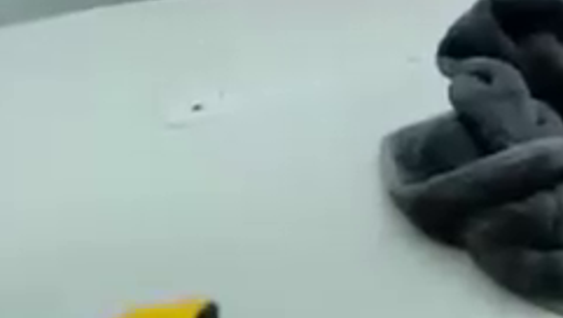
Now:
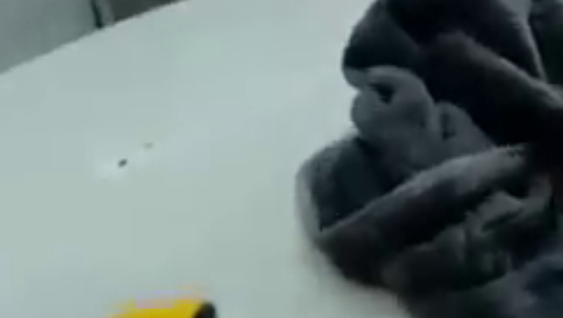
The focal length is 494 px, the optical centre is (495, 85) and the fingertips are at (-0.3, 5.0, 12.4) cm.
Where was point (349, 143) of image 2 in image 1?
[441, 119]
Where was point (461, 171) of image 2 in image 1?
[555, 148]
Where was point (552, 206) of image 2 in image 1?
out of view
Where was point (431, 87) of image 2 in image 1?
[526, 79]
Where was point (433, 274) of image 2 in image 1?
[518, 234]
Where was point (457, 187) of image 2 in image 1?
[551, 161]
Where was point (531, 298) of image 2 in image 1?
out of view
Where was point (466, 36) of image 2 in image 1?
[559, 44]
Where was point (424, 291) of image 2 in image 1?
[504, 249]
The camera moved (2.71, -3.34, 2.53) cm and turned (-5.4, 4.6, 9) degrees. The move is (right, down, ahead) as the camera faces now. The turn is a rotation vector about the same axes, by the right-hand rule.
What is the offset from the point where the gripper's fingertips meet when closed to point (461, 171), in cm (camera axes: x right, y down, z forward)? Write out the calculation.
Same point in image 1: (555, 148)
Lens distortion: small
Without the rotation = (555, 148) rotated by (5.4, -4.6, -9) degrees = (520, 94)
Shift in y = 94 - 171 = -77 px
Pixels from centre = 94 - 85 = 9 px
Depth = (focal length * move down - pixels from centre * move ahead) / shift = (494 * (-3.34) - 9 * 2.53) / (-77) = (-1649.96 - 22.77) / (-77) = -1672.73 / (-77) = 21.7 cm
Right of the camera = (x - centre x) * depth / focal length = (461 - 495) * 21.7 / 494 = -1.5 cm
Down from the camera = (y - centre y) * depth / focal length = (171 - 85) * 21.7 / 494 = 3.8 cm
Offset = (right, down, depth) - fingertips = (-1.5, 3.8, 21.7) - (-0.3, 5.0, 12.4) = (-1.2, -1.2, 9.3) cm
Is that point where the fingertips would close? no
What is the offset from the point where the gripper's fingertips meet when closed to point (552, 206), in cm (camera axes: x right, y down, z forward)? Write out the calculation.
Same point in image 1: out of view, so can't triangulate
Depth by eye ~ 24.7 cm
Right of the camera ~ 2.9 cm
Down from the camera ~ 6.2 cm
Offset = (right, down, depth) - fingertips = (2.9, 6.2, 24.7) - (-0.3, 5.0, 12.4) = (3.2, 1.2, 12.3) cm
Is that point where the fingertips would close? no
